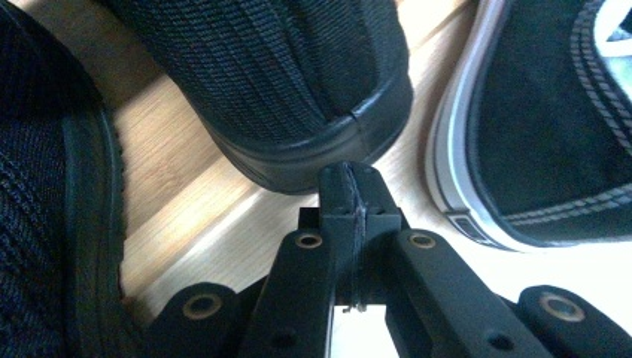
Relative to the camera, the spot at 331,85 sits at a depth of 8.9 centimetres.
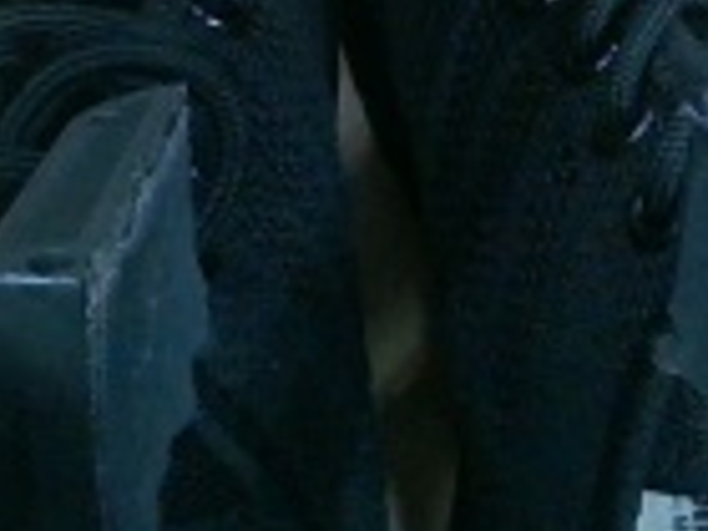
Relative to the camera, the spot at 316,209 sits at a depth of 17.1 centimetres.
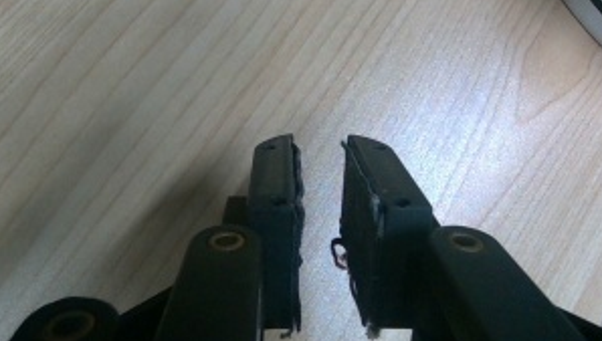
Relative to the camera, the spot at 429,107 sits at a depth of 14.4 centimetres.
